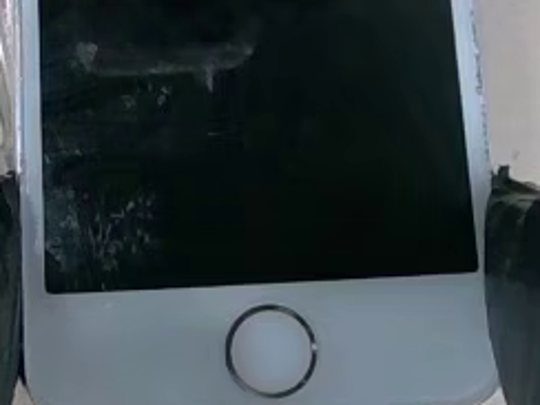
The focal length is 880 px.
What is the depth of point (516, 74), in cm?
12.0
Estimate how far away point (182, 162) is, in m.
0.100
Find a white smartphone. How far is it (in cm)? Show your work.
Location: (253, 131)
Edges: (19, 27), (470, 12)
Apparent span = √((470 - 19)² + (27 - 12)²) = 451 px
Physical span ≈ 5.4 cm
Distance = focal length × physical span / apparent span = 880 × 5.4 / 451 = 10.5 cm
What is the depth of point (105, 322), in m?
0.099
